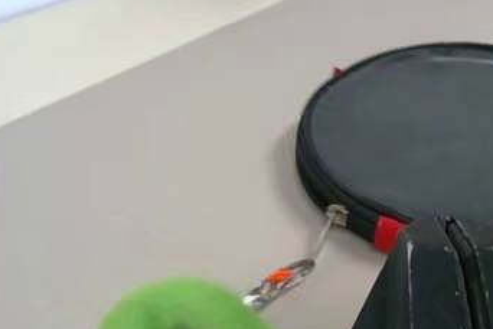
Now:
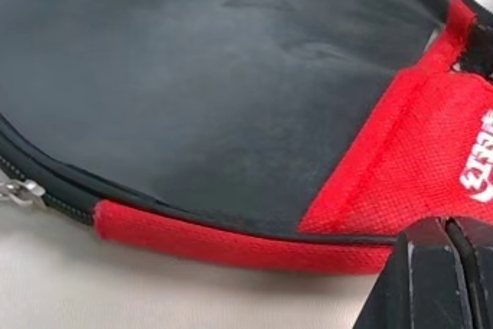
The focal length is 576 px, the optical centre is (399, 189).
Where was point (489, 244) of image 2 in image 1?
on the gripper
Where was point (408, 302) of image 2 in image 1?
on the gripper
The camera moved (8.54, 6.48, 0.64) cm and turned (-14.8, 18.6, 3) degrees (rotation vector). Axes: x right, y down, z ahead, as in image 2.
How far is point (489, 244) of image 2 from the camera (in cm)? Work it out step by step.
In image 1: it moves with the camera, so can't triangulate
Depth by eye ~ 7.9 cm
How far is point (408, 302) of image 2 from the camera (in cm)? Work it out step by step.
In image 1: it moves with the camera, so can't triangulate
Depth by eye ~ 6.9 cm
